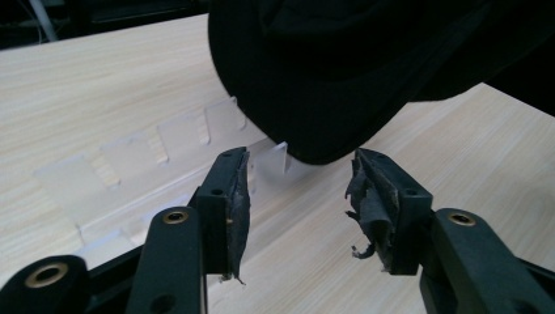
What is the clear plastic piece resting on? A light wood-grain table
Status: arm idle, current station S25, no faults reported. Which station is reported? S25
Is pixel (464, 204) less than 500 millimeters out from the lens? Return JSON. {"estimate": true}
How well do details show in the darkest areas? Poorly; they're nearly pure black
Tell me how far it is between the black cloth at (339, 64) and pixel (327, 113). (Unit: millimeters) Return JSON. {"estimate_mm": 30}
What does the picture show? A dark robot gripper with worn, torn finger pads is open above a light wood-grain table, facing a black cap-like fabric item and a clear slotted plastic piece.
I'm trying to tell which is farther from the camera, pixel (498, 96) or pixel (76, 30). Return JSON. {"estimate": "pixel (76, 30)"}
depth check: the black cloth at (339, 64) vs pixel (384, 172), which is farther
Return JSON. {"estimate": "black cloth at (339, 64)"}
